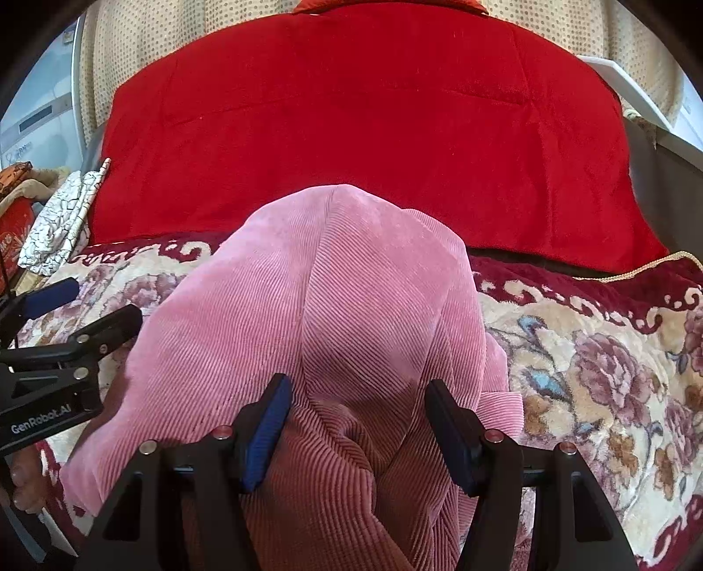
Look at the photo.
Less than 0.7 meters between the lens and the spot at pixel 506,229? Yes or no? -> Yes.
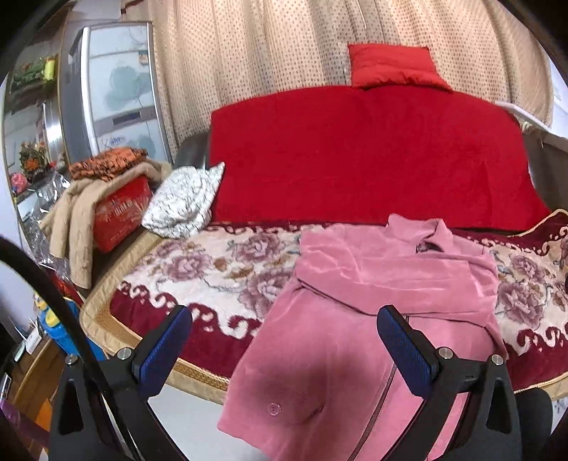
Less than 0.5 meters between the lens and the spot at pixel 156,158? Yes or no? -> No.
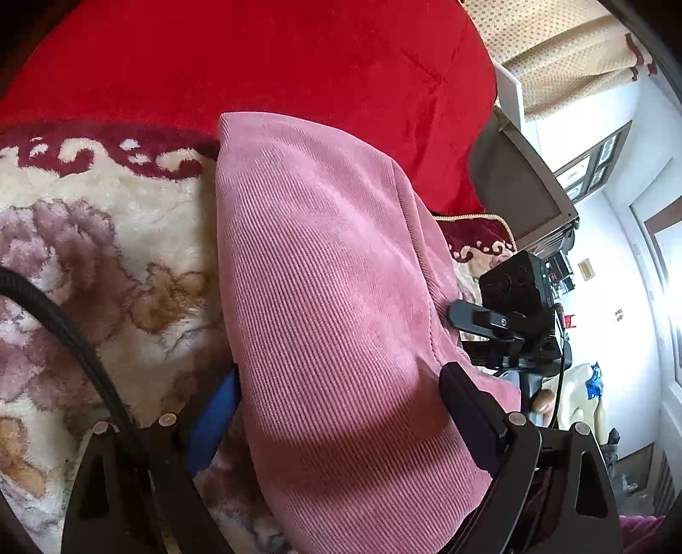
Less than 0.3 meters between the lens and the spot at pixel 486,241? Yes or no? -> No.
